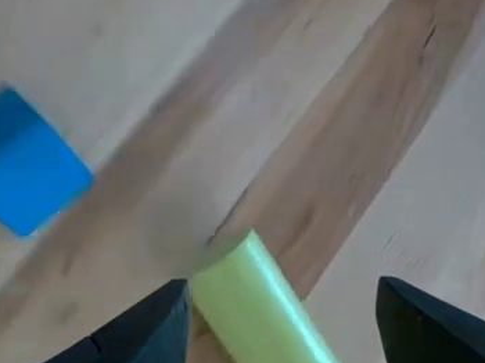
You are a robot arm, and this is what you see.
If one person said the blue cube at (10, 160) is left of the light green cylinder at (265, 329) and another said the light green cylinder at (265, 329) is left of the blue cube at (10, 160), which claim would be wrong, the first claim or the second claim? Format: JSON
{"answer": "the second claim"}

Consider two statements: the light green cylinder at (265, 329) is to the right of the blue cube at (10, 160), and the light green cylinder at (265, 329) is to the left of the blue cube at (10, 160). Which statement holds, the first claim or the second claim? Format: JSON
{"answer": "the first claim"}

